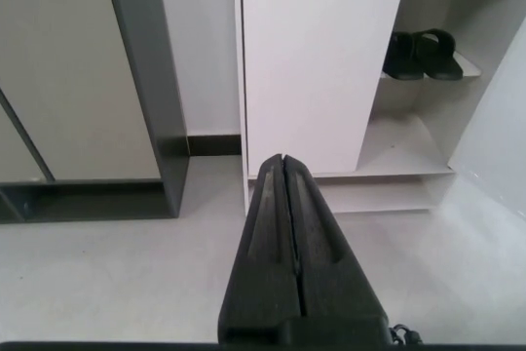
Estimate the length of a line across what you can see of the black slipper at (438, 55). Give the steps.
Physical size: about 7.8 cm
Endpoints: (417, 61), (453, 52)
Size in pixels = sqrt((453 - 417)^2 + (61 - 52)^2) = 37 px
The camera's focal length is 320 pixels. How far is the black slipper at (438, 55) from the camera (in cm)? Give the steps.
Depth = focal length * physical size / size in pixels = 320 * 7.8 / 37 = 67.5 cm
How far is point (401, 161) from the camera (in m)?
0.745
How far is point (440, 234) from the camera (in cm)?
76.4
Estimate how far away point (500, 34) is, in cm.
57.8
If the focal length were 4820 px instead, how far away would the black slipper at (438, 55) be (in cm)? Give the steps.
Depth = focal length * physical size / size in pixels = 4820 * 7.8 / 37 = 1016.1 cm
